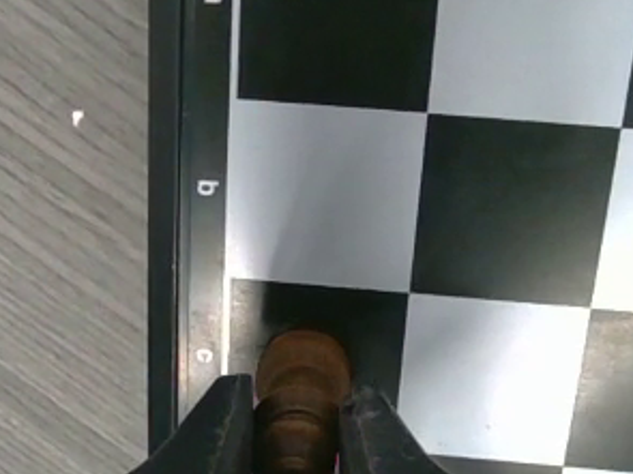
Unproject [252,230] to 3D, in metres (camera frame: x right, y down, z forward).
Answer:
(-0.011, -0.001, 0.162)

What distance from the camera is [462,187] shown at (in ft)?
0.515

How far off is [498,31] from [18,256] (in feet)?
0.335

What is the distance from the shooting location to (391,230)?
160 millimetres

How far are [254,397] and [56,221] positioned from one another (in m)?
0.055

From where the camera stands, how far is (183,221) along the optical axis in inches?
6.40

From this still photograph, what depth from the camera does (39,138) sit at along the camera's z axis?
0.581ft

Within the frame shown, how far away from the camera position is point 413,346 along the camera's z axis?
166 mm

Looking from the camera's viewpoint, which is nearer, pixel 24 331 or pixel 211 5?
pixel 211 5

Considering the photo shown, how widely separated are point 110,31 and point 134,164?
25mm

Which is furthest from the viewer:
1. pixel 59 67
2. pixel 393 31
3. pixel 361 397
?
pixel 59 67

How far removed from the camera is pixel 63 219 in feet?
0.596

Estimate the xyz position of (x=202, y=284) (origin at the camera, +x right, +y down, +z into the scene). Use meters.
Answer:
(-0.020, 0.009, 0.166)

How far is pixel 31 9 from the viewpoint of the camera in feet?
0.558

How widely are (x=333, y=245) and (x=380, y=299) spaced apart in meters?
0.013

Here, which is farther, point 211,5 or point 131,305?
point 131,305

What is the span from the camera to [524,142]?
6.06 inches

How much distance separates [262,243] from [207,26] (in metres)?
0.038

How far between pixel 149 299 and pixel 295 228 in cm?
3.1

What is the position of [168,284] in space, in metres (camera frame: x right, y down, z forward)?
(-0.027, 0.009, 0.167)

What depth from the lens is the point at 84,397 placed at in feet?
0.634

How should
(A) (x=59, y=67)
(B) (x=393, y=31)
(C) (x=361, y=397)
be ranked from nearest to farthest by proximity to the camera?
(C) (x=361, y=397) < (B) (x=393, y=31) < (A) (x=59, y=67)
